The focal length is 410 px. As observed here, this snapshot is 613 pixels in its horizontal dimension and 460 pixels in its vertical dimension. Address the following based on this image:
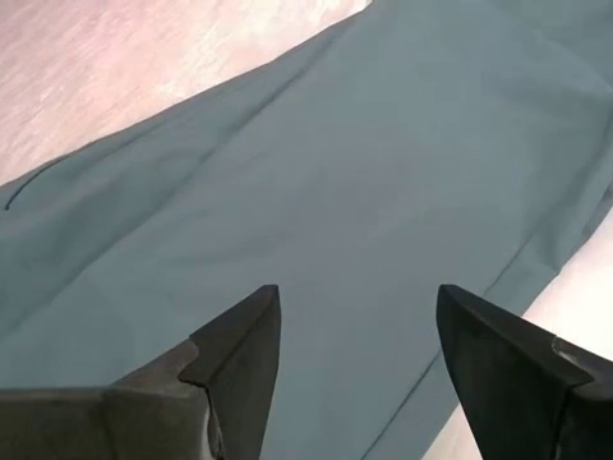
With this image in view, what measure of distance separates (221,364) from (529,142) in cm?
27.1

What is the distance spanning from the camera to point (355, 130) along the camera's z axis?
27.0cm

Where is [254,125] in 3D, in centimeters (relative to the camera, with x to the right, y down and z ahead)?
(-3.3, -6.7, 26.8)

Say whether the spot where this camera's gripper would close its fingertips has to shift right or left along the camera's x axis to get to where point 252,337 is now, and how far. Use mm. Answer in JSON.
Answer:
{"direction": "left", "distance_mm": 24}

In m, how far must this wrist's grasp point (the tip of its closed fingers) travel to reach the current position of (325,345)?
0.111

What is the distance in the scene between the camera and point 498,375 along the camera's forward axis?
0.243 feet

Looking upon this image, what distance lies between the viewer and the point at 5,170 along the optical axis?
10.64 inches

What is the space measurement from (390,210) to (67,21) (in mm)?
288

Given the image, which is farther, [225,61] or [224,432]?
[225,61]

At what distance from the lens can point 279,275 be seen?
8.87 inches

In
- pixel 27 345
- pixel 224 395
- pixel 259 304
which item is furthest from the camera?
pixel 27 345

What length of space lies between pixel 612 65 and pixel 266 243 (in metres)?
0.314

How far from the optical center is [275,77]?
11.52 inches

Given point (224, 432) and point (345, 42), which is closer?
point (224, 432)

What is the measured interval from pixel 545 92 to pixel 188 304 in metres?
0.283

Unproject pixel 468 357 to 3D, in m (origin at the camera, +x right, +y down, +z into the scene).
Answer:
(0.034, 0.027, 0.086)

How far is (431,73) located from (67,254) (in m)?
0.259

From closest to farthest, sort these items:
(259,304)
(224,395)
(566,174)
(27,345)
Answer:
(224,395), (259,304), (27,345), (566,174)

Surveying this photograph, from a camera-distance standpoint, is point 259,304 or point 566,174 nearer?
point 259,304

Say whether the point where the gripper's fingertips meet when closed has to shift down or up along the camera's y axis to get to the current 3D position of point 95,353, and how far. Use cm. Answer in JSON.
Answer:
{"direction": "down", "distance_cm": 3.7}

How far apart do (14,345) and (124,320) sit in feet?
0.147

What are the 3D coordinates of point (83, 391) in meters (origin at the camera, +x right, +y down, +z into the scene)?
(-0.020, 0.014, 0.037)

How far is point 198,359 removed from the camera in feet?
0.220

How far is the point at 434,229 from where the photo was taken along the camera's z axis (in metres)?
0.243

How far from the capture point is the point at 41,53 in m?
0.310

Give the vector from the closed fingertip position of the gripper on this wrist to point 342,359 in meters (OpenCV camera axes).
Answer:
(0.005, 0.046, 0.102)

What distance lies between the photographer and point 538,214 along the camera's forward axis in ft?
0.809
